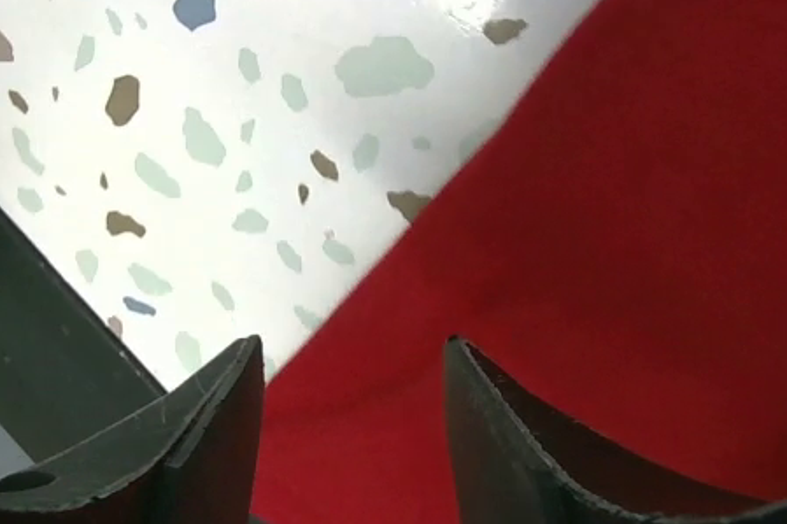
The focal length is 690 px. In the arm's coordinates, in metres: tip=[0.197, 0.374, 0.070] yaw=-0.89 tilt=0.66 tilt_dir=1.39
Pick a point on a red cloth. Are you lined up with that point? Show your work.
Red cloth: at (668, 247)
Where the gripper would land, going straight down: (441, 269)
Error right in the picture ≈ 0.057 m
Error up in the picture ≈ 0.017 m
Picture right, in the arm's axes = (cos(yaw), sin(yaw)) = (cos(-0.89), sin(-0.89)) = (0.629, -0.777)
Picture up, in the arm's axes = (-sin(yaw), cos(yaw)) = (0.777, 0.629)
Move = error right × picture right + error up × picture up = 0.057 × (0.629, -0.777) + 0.017 × (0.777, 0.629) = (0.049, -0.034) m
New position = tip + move = (0.197, 0.374) + (0.049, -0.034) = (0.246, 0.340) m
Length of the move = √(0.049² + (-0.034)²) = 0.060 m
Lined up (within 0.02 m)? 0.060 ≥ 0.02, so no
